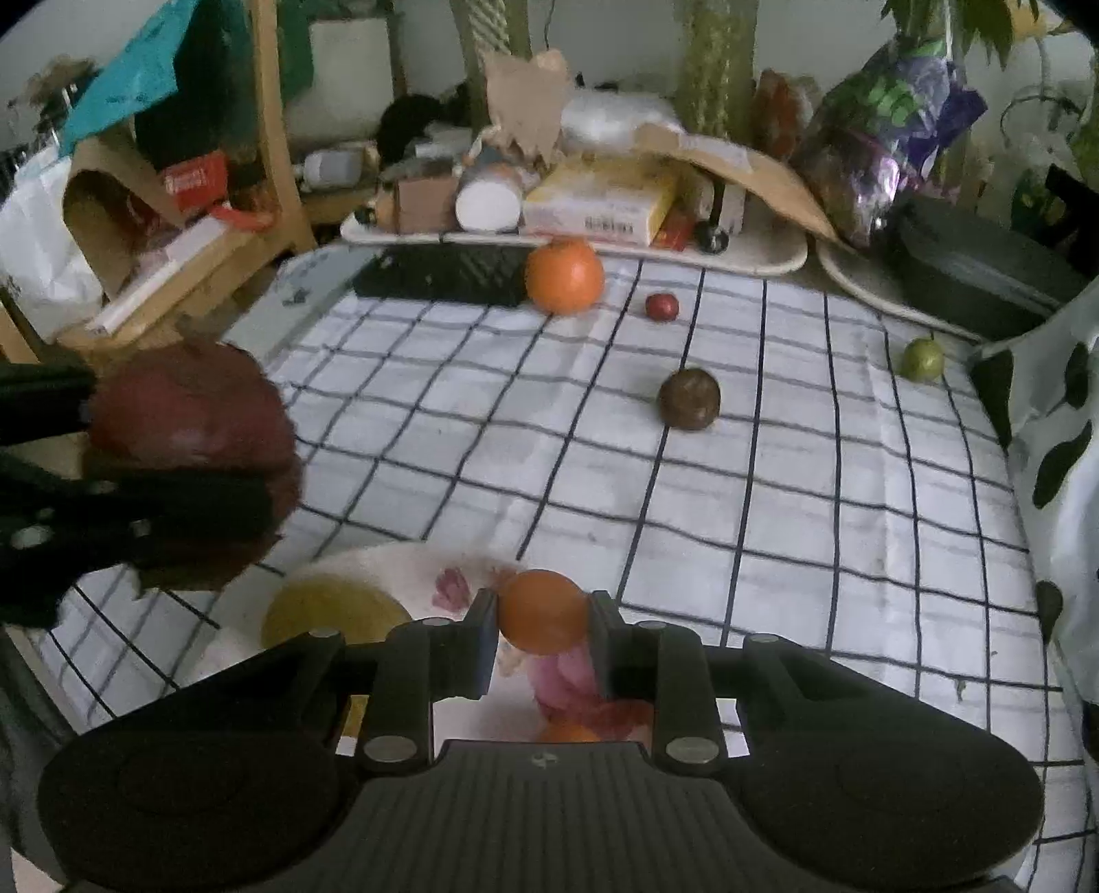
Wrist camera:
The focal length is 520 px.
Real-world size, the brown round fruit @ (689,399) vs the big orange fruit @ (565,275): the larger one is the big orange fruit.
Distance to the camera of the big orange fruit @ (565,275), compared with the small orange fruit @ (543,612): farther.
Horizontal move in the image needed to bring the small green fruit @ (922,359) to the big orange fruit @ (565,275): left.
the white plate @ (385,557) is the destination; in depth from the camera, the big orange fruit @ (565,275) goes closer
